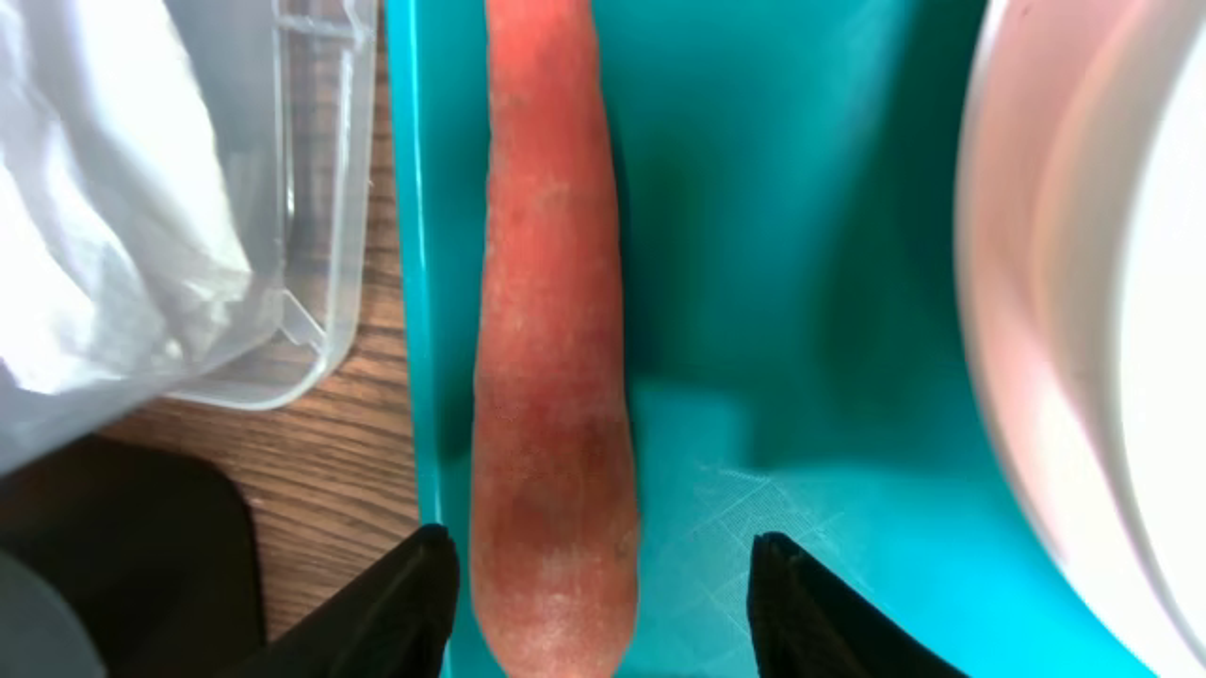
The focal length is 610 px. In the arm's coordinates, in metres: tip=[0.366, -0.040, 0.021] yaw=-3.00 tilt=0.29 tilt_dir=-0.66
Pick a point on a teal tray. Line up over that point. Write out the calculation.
Teal tray: at (784, 100)
Spot straight below the gripper: (599, 557)
Offset right in the picture ~ 0.024 m
Offset up in the picture ~ 0.069 m
Picture right, in the arm's axes = (cos(yaw), sin(yaw)) = (cos(-3.00), sin(-3.00)) = (-0.990, -0.141)
Picture up, in the arm's axes = (-sin(yaw), cos(yaw)) = (0.141, -0.990)
Move = offset right * picture right + offset up * picture up = 0.024 * (-0.990, -0.141) + 0.069 * (0.141, -0.990) = (-0.014, -0.072) m
Target = tip + move = (0.366, -0.040) + (-0.014, -0.072) = (0.352, -0.112) m
Distance to move = sqrt((-0.014)**2 + (-0.072)**2) = 0.073 m
Already lined up (within 0.02 m)? 0.073 >= 0.02, so no
